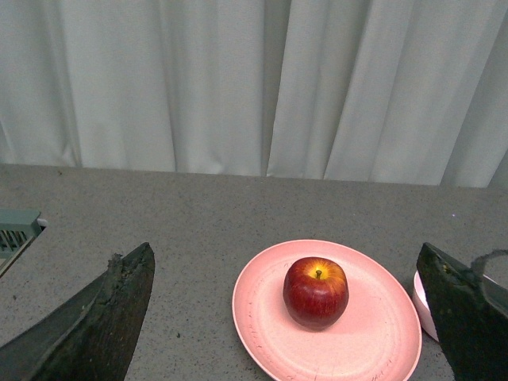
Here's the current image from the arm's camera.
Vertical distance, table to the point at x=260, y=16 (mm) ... 312
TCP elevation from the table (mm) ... 283
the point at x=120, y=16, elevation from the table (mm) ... 300
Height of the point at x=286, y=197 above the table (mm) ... 0
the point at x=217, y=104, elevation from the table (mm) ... 157
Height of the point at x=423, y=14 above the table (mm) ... 330
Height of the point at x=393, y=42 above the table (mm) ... 287
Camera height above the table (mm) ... 354
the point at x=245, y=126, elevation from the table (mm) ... 117
